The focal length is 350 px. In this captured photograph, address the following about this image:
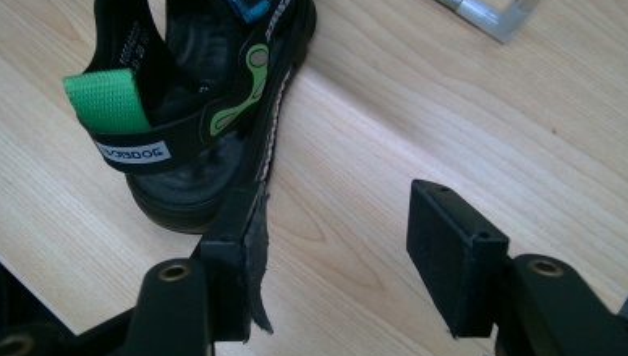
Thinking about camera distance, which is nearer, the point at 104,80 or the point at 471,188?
the point at 104,80

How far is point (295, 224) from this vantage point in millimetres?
192

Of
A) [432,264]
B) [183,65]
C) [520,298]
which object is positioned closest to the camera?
[520,298]

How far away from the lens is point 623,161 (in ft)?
0.65

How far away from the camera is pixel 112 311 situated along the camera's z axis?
18.2cm

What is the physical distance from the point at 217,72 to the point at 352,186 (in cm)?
9.5

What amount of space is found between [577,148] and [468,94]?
6.7 centimetres

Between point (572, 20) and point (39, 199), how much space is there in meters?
0.33

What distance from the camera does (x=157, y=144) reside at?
12.1 cm

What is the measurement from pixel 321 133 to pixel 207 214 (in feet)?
0.26

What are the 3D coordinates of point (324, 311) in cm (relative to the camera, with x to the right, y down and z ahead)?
(0.5, 7.0, 18.2)

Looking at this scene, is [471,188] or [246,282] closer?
[246,282]

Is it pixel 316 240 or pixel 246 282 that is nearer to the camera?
pixel 246 282

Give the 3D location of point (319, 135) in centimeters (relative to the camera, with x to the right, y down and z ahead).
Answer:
(0.3, -2.5, 20.3)

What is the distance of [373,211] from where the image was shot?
19.3 centimetres

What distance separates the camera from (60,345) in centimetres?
5.5

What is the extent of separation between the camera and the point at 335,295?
7.23 inches

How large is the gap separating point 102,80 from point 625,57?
275 millimetres

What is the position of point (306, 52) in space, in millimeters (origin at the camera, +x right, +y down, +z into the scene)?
(-4, -76, 214)

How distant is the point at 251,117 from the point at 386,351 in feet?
0.44

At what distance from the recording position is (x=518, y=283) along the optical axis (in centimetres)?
6.6

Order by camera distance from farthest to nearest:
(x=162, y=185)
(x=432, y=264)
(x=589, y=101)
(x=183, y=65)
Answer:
(x=589, y=101) > (x=183, y=65) > (x=162, y=185) > (x=432, y=264)

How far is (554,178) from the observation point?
0.643 ft
